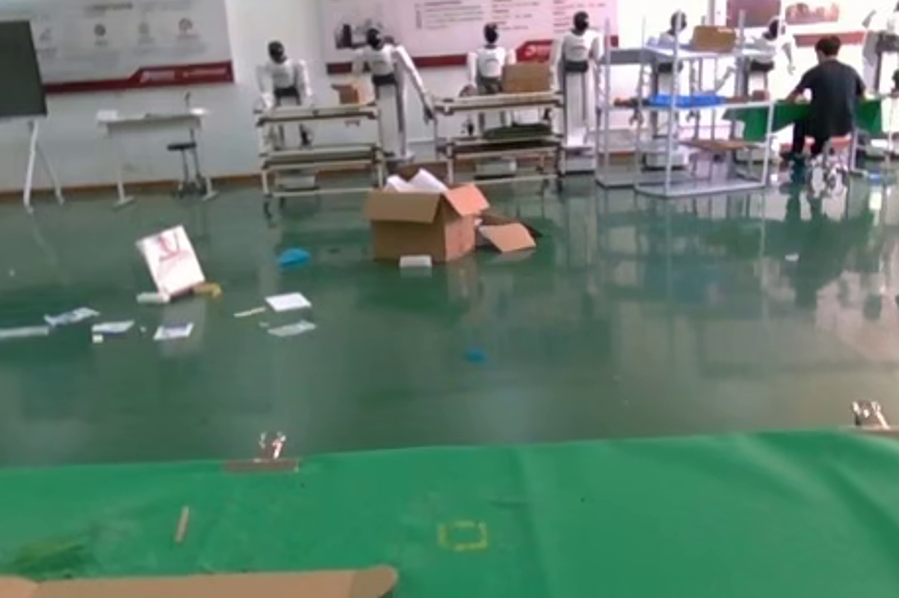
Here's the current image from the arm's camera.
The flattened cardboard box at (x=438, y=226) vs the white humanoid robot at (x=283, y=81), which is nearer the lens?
The flattened cardboard box.

